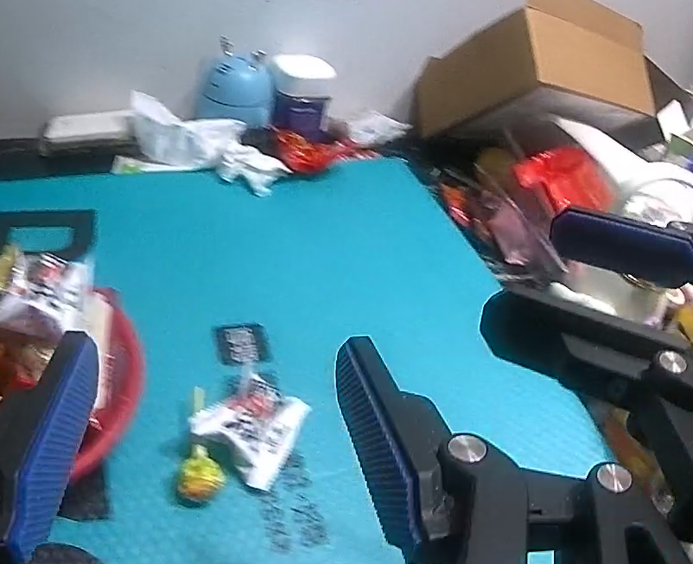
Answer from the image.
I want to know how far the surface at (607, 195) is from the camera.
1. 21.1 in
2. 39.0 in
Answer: 1
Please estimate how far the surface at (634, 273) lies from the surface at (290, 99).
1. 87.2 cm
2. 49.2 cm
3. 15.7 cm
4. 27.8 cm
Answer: 2
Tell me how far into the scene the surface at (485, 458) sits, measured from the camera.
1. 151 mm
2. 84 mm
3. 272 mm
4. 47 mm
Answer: 2
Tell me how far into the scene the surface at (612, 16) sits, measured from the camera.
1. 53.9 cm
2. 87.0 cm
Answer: 1
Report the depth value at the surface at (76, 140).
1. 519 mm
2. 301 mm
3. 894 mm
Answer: 1
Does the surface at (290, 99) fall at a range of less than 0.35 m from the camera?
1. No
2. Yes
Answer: 1
